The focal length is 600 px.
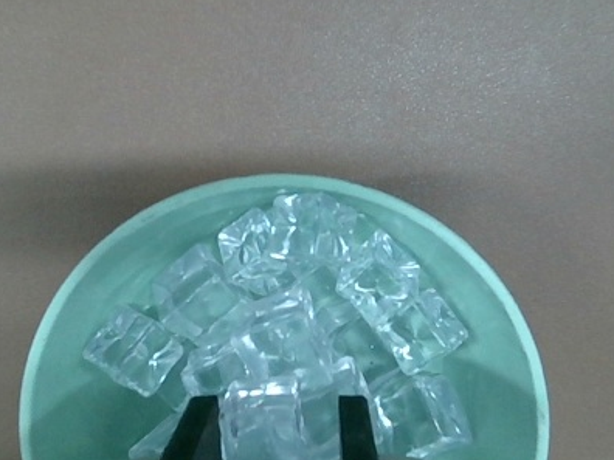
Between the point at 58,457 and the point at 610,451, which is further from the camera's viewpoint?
the point at 610,451

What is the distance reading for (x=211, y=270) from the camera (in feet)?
0.571

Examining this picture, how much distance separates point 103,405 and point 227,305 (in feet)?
0.151

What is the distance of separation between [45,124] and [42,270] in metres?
0.049

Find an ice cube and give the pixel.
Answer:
[267, 434]

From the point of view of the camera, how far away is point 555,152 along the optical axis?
192 millimetres

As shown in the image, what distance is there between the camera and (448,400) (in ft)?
0.566

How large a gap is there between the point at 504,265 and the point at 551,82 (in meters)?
0.061

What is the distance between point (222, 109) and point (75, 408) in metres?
0.099

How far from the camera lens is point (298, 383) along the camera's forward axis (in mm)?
173

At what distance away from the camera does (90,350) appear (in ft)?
0.553

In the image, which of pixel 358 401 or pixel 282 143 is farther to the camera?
pixel 282 143

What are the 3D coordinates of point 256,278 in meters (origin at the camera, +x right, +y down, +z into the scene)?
(-0.014, 0.014, 0.174)

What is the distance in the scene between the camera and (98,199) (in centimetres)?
19.9

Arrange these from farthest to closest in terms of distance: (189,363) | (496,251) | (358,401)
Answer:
(496,251)
(189,363)
(358,401)

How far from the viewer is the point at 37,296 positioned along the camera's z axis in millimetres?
204

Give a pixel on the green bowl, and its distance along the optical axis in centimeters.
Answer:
[64,349], 16.3 centimeters

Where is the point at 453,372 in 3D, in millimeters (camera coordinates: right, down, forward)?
(42, 41, 172)

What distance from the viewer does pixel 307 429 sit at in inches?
6.69
